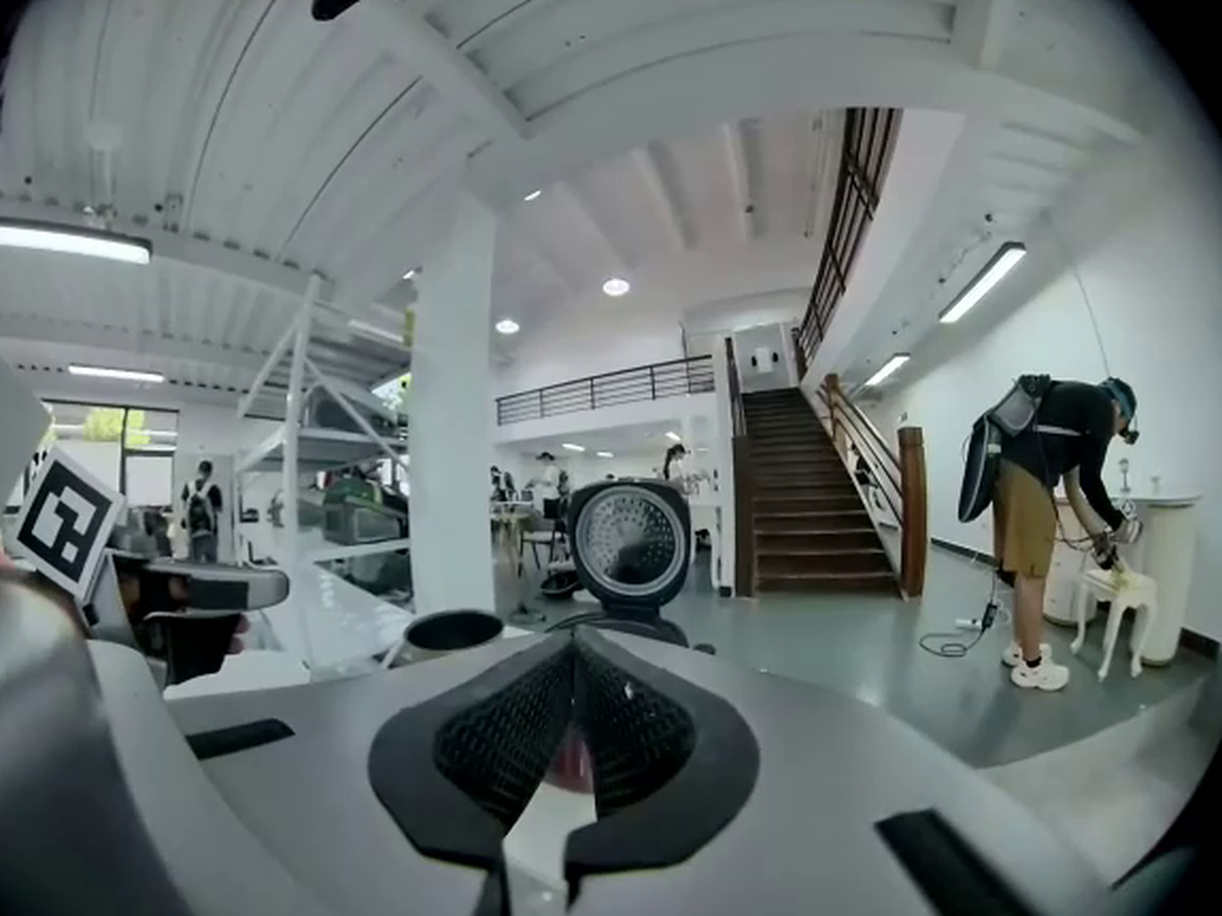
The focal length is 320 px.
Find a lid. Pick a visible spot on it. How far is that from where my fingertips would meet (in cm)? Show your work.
Where the fingertips would meet: pixel (554, 625), depth ~ 10.7 cm
Lid: pixel (623, 538), depth ~ 64.9 cm
Forward = object depth - fingertip depth = 64.9 - 10.7 = 54.2 cm
Right of the fingertips ~ 11.0 cm
Down from the fingertips ~ 7.9 cm
Total distance = sqrt(forward**2 + right**2 + down**2) = sqrt(54.2**2 + 11.0**2 + 7.9**2) = 55.9 cm
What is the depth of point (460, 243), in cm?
118.9
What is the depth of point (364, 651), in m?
1.069
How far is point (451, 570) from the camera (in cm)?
113.4
